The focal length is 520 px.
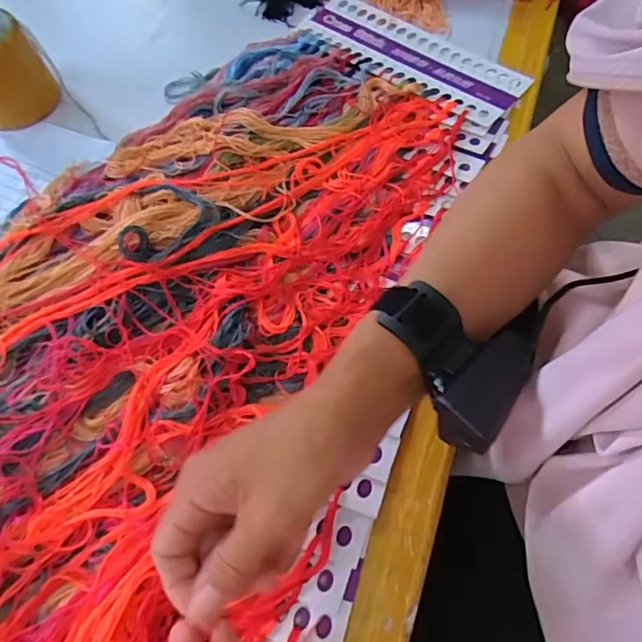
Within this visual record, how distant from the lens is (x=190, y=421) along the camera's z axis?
350mm

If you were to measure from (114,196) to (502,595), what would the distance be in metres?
0.461

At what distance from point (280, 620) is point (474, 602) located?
20.4 cm

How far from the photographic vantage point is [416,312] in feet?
0.908

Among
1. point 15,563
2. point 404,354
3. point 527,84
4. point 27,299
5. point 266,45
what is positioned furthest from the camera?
point 266,45

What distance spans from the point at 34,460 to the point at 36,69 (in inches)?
15.39

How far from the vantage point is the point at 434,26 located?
51.4 cm

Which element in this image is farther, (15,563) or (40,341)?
(40,341)

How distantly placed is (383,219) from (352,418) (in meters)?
0.202

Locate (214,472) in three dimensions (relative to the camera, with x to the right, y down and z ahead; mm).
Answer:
(-49, 70, 252)

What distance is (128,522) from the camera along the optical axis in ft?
1.099

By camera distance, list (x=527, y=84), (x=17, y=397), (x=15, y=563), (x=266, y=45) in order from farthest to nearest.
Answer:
1. (x=266, y=45)
2. (x=527, y=84)
3. (x=17, y=397)
4. (x=15, y=563)

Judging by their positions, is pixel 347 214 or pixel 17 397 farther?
pixel 347 214

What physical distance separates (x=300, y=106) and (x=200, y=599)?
0.395m

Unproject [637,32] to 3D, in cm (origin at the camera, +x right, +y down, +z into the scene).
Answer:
(13.7, -12.5, 20.7)

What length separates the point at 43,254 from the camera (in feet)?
1.378

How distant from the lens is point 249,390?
368 mm

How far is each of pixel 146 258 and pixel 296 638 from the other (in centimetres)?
27.3

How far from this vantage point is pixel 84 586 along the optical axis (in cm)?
33.0

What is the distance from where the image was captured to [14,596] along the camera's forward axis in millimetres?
323

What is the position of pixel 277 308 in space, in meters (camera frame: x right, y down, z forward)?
(-0.032, -0.010, 0.386)

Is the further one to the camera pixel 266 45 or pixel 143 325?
pixel 266 45

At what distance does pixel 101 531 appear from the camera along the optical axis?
34.1 cm
